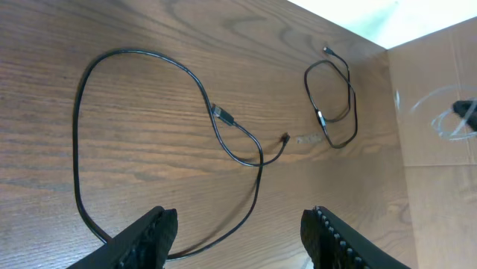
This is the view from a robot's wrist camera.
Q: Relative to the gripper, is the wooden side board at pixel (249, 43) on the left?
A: Nope.
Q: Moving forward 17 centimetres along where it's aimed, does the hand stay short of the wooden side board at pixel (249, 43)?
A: Yep.
